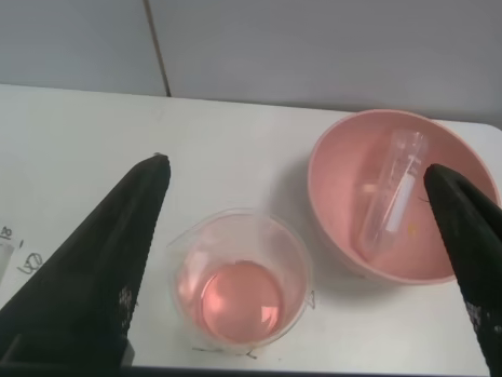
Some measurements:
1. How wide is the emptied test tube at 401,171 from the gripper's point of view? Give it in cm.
Around 2.9 centimetres, I'd say.
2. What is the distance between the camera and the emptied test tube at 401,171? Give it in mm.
Roughly 313 millimetres.
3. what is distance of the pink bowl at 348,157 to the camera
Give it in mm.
Close to 320 millimetres.
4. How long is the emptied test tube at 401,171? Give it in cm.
Roughly 12.0 centimetres.
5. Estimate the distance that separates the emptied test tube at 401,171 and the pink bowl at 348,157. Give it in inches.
Close to 1.9 inches.
